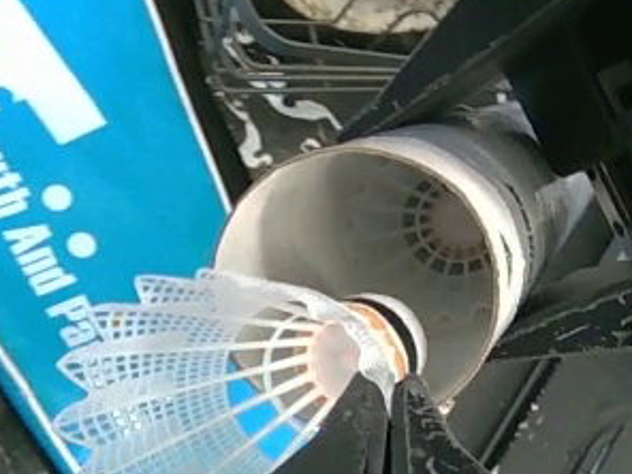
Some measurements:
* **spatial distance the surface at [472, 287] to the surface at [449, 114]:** 5.4 centimeters
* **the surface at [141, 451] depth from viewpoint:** 16.8 centimeters
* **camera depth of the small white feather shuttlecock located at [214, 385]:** 17.1 centimeters
